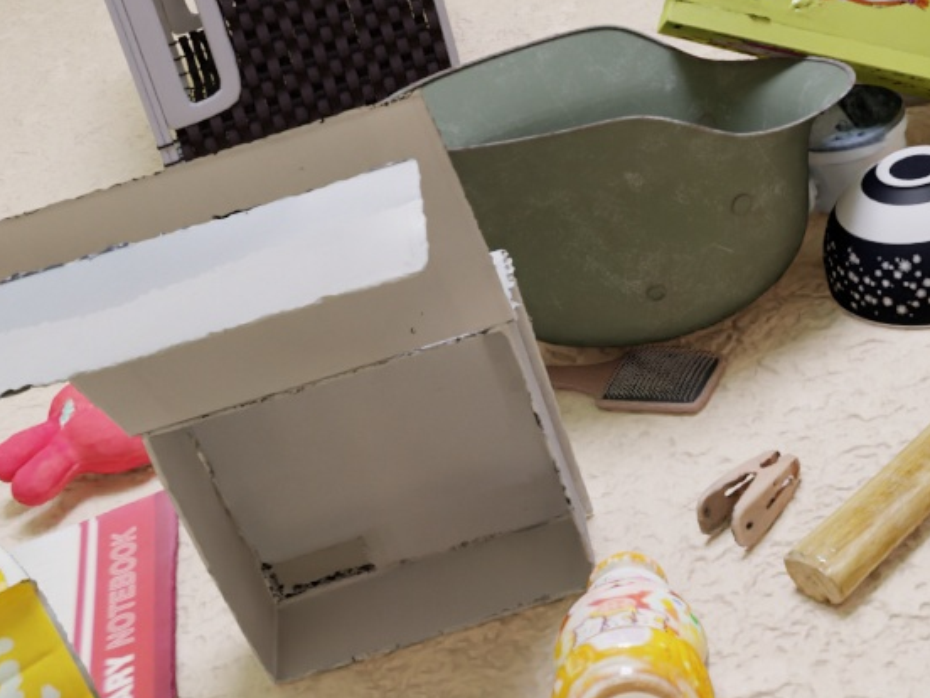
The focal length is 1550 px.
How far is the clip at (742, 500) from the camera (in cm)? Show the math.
Edge pixels: (779, 451), (711, 537)
Physical size ≈ 5.2 cm
Size in the image = √((779 − 711)² + (537 − 451)²) = 110 px
Distance from the camera = focal length × physical size ÷ size in the image = 1550 × 5.2 ÷ 110 = 73.3 cm
